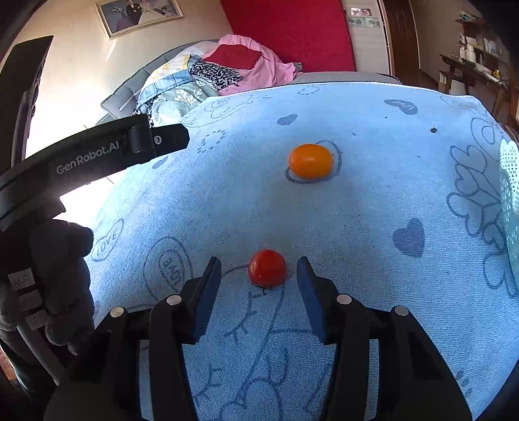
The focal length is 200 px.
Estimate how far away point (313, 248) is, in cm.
14.9
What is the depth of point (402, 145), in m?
0.186
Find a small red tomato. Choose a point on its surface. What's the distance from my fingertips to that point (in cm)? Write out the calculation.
Where the fingertips would meet: at (258, 267), depth ≈ 12.9 cm
Small red tomato: at (267, 268), depth ≈ 12.8 cm
Forward = object depth - fingertip depth = 12.8 - 12.9 = -0.1 cm
Right of the fingertips ≈ 0.5 cm
Down from the fingertips ≈ 0.0 cm
Total distance = √(forward² + right² + down²) = √((-0.1)² + 0.5² + 0.0²) = 0.5 cm
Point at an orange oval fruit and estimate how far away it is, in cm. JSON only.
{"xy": [310, 161], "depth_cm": 17.7}
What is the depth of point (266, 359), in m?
0.106
